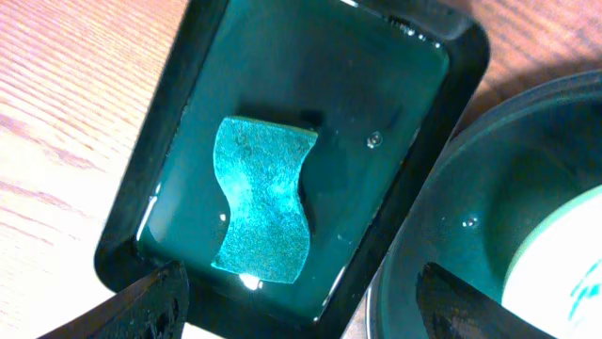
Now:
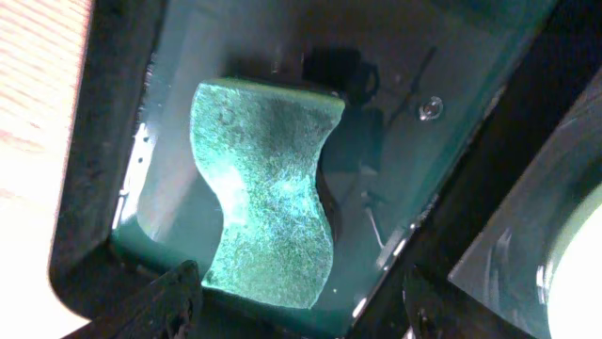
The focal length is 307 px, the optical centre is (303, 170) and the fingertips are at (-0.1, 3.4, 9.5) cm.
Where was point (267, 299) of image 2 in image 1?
[261, 276]
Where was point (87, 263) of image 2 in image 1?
[118, 252]
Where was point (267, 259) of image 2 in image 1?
[262, 242]
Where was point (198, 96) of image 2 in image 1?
[222, 126]
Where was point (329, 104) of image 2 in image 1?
[308, 133]
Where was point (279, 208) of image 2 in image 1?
[272, 204]
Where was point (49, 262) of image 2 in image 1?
[98, 244]
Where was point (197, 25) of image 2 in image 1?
[221, 81]
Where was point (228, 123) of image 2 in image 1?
[241, 144]
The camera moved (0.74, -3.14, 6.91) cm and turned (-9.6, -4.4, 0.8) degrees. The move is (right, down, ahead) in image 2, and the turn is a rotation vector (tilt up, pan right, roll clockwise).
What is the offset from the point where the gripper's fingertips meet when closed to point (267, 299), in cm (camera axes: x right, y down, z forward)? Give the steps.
Same point in image 1: (261, 276)
Lens distortion: small
Without the rotation = (261, 276) rotated by (9.6, 4.4, -0.8) degrees = (287, 221)
Shift in y = 221 − 299 = -78 px
Pixels from centre = 221 − 170 = 51 px
Depth = (focal length × move down − pixels from centre × move ahead) / shift = (307 × (-3.14) − 51 × 6.91) / (-78) = (-963.98 − 352.41) / (-78) = -1316.39 / (-78) = 16.9 cm
Right of the camera = (x − centre x) × depth / focal length = (267 − 303) × 16.9 / 307 = -2.0 cm
Down from the camera = (y − centre y) × depth / focal length = (299 − 170) × 16.9 / 307 = 7.1 cm
Offset = (right, down, depth) − fingertips = (-2.0, 7.1, 16.9) − (-0.1, 3.4, 9.5) = (-1.9, 3.7, 7.4) cm
Between the fingers? no
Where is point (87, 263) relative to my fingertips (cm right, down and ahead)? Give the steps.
Same point in image 1: (118, 252)
Lens distortion: small
Without the rotation = (118, 252) rotated by (9.6, 4.4, -0.8) degrees = (154, 199)
Shift in x = 154 − 87 = 67 px
Pixels from centre = 154 − 303 = -149 px
Depth = (focal length × move right − pixels from centre × move ahead) / shift = (307 × 0.74 − (-149) × 6.91) / 67 = (227.18 − (-1029.59)) / 67 = 1256.77 / 67 = 18.8 cm
Right of the camera ≈ -13.4 cm
Down from the camera ≈ 5.8 cm
Offset = (right, down, depth) − fingertips = (-13.4, 5.8, 18.8) − (-0.1, 3.4, 9.5) = (-13.3, 2.4, 9.3) cm
Between the fingers? no
